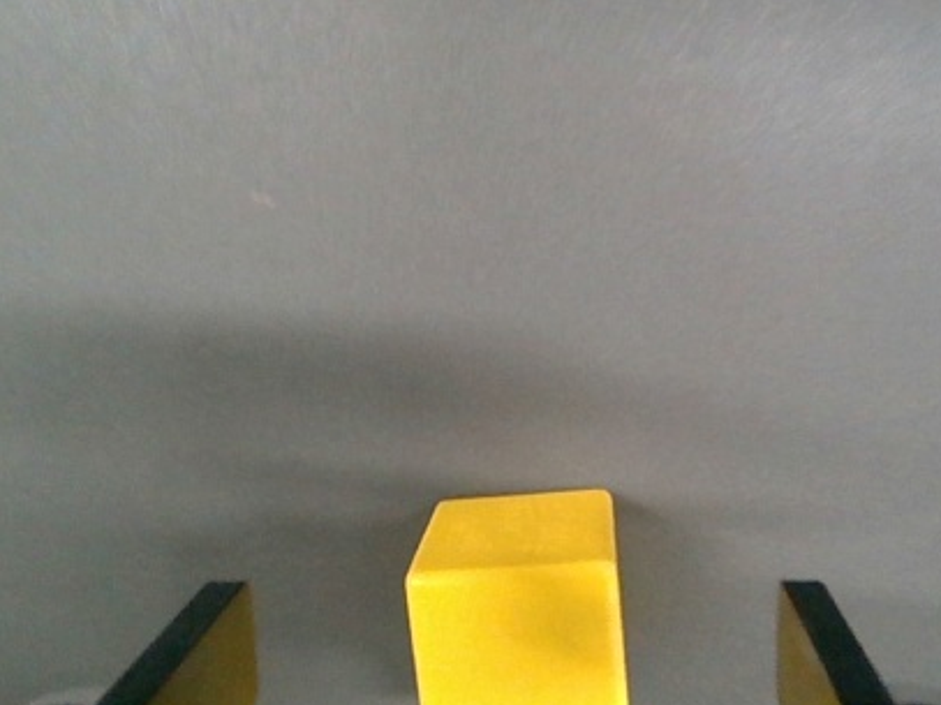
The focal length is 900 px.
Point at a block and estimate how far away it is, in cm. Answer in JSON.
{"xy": [516, 629], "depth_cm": 20.6}
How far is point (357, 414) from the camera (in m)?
0.254
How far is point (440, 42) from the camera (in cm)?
24.2
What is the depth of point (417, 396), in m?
0.254
